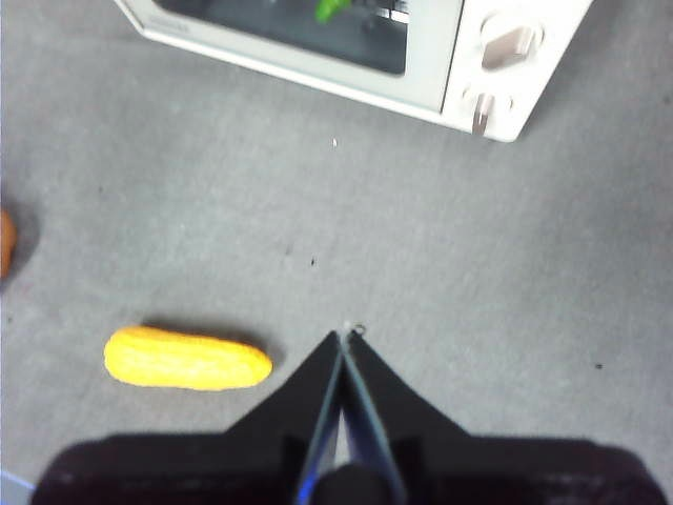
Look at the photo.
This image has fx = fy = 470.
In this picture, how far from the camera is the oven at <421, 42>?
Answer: 32.2 centimeters
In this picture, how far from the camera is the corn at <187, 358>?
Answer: 36.9 centimeters
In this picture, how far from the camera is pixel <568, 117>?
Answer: 43.0 centimeters
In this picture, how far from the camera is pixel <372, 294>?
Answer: 40.8 centimeters
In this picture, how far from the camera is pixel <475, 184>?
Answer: 42.3 centimeters
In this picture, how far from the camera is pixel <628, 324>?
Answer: 38.7 centimeters
